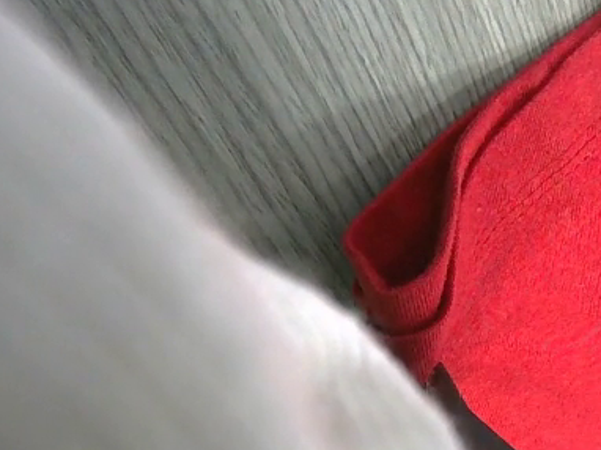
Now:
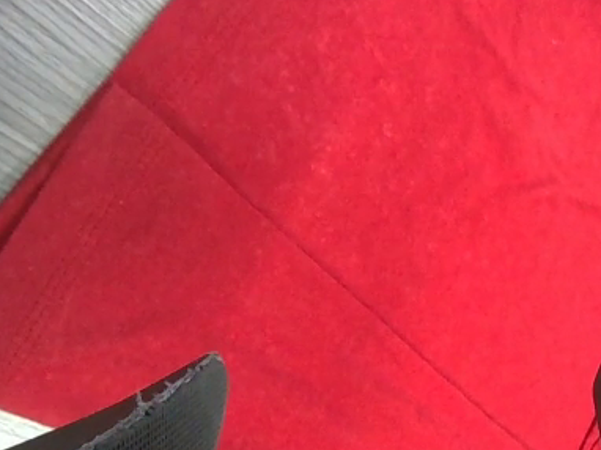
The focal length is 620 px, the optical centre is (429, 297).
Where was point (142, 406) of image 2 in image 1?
on the gripper
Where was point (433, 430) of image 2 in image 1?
out of view
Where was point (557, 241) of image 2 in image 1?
out of view
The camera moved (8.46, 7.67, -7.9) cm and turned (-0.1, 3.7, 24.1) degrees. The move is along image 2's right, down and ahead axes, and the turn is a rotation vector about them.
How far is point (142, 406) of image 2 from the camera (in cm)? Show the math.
Match in image 1: it moves with the camera, so can't triangulate
Depth by eye ≈ 10.8 cm
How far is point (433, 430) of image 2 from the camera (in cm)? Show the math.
Match in image 1: out of view, so can't triangulate
Depth by eye ≈ 34.6 cm
